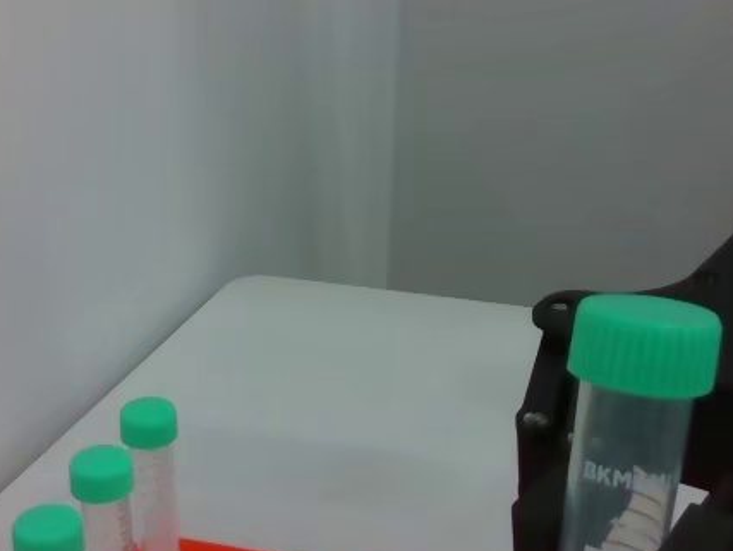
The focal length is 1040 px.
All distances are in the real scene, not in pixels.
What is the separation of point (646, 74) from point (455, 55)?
0.573 feet

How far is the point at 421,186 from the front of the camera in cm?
107.7

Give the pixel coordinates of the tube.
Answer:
(622, 474)

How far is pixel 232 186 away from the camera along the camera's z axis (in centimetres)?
74.3

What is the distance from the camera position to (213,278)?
740mm

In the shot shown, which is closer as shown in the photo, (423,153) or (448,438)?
(448,438)

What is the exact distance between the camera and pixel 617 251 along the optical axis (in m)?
1.04

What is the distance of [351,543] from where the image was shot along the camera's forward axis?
490 mm

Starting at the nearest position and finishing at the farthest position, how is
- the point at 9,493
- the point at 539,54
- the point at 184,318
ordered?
the point at 9,493 < the point at 184,318 < the point at 539,54

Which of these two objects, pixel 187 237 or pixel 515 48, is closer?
pixel 187 237

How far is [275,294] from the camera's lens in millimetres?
739

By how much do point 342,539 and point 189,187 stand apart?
284 millimetres

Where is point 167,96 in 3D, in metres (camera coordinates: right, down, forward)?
(-0.121, -0.109, 0.635)

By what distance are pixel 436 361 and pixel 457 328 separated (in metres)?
0.05

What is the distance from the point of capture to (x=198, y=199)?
2.285 feet

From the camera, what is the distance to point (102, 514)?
33.4 cm

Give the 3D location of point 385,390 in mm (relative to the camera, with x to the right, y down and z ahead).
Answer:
(11, 69, 621)

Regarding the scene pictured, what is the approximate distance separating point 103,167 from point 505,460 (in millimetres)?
272
